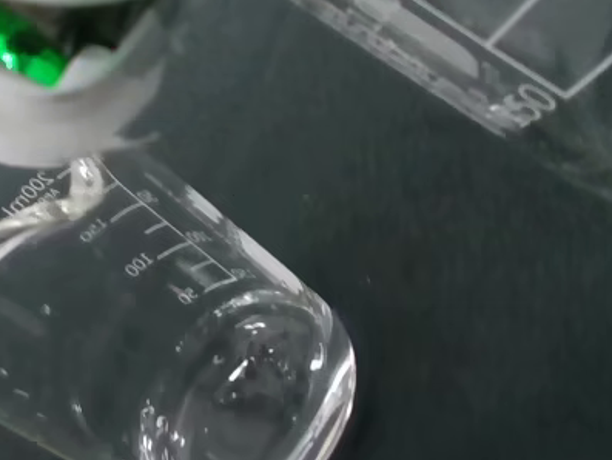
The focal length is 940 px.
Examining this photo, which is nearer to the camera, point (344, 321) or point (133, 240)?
point (133, 240)

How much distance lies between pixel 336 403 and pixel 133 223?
0.067m

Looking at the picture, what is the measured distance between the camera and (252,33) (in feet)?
1.222

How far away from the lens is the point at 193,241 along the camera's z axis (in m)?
0.196

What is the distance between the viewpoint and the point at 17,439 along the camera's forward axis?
0.299 metres

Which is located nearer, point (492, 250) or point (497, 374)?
point (497, 374)

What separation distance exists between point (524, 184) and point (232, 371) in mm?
83

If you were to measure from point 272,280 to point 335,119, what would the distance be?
94 millimetres

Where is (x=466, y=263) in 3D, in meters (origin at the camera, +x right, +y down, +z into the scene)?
(0.037, 0.008, 0.225)

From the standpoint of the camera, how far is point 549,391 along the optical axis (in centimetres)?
19.1

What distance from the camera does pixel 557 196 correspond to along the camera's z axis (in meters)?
0.221

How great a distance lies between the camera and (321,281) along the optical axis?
25.3 cm

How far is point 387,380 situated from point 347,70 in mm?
128

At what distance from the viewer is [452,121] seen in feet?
0.855

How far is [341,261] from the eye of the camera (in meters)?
0.253

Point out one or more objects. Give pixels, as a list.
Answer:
- standing beaker [125,357]

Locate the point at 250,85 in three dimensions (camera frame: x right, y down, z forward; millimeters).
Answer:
(-20, -54, 347)

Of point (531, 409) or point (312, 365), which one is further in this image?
point (312, 365)
